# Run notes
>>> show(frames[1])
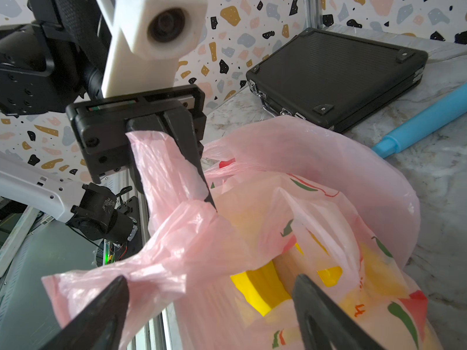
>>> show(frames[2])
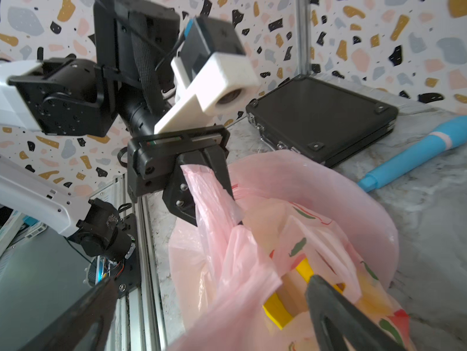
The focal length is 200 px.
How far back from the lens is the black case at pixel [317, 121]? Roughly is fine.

469 millimetres.

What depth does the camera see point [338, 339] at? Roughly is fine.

85 millimetres.

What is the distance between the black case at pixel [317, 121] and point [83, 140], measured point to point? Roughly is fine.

665 millimetres.

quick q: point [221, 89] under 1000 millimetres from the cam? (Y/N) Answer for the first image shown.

Y.

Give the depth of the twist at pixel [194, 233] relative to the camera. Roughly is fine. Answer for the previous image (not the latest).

91 millimetres.

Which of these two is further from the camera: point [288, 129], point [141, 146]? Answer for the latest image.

Point [288, 129].

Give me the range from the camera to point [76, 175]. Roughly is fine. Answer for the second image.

606 millimetres.

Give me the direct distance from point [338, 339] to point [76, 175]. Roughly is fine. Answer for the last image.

778 millimetres.

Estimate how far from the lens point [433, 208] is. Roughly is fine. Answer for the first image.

289 millimetres.

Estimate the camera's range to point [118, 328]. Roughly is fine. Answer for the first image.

79 millimetres.

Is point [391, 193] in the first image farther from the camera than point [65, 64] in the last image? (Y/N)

Y.

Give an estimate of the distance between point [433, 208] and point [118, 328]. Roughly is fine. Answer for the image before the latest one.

374 millimetres.

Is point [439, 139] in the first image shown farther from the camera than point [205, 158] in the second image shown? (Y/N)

Y.

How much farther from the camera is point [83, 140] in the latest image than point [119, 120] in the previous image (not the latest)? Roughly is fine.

450 millimetres.

